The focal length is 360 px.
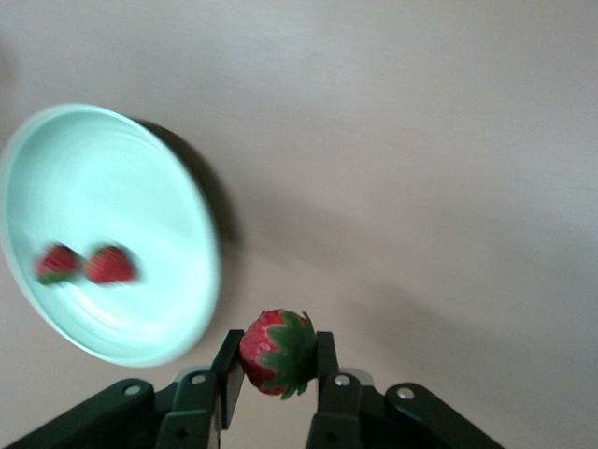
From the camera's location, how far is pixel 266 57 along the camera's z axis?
0.225m

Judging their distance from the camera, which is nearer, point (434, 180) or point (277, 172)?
point (434, 180)

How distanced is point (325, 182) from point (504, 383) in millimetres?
170

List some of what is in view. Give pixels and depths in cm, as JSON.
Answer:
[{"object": "pale green plate", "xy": [113, 168], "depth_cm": 27.4}]

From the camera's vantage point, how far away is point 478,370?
23.0cm

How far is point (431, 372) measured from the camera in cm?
24.0

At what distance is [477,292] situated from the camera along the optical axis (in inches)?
8.62

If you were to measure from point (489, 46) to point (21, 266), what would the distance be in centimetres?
37.7

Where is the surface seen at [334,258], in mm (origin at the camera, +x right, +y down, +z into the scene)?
(22, 20, 242)

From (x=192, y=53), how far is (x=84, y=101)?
0.101 meters

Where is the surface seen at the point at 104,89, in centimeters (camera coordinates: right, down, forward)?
(-14.6, -10.3, 26.6)

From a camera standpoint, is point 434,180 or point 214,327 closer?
point 434,180

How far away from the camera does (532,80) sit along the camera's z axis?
0.186 meters

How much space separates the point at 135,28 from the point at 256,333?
0.230 metres

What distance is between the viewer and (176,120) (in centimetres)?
25.3

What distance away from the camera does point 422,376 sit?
24.2 cm

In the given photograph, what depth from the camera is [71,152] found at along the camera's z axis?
27.8 cm

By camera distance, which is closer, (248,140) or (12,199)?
(248,140)
